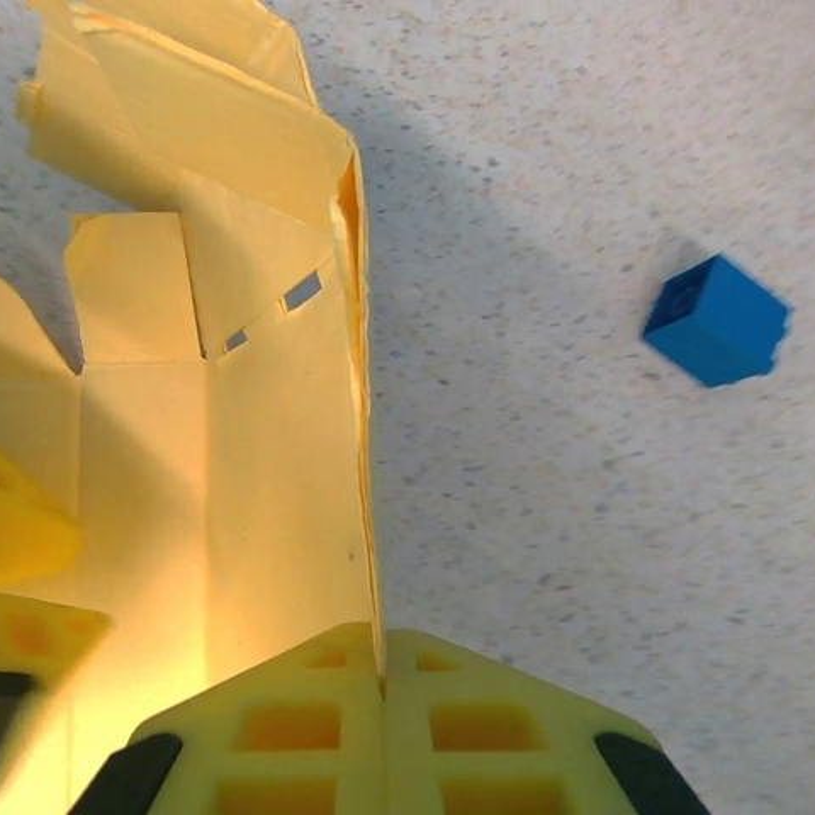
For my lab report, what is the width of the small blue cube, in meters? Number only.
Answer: 0.052
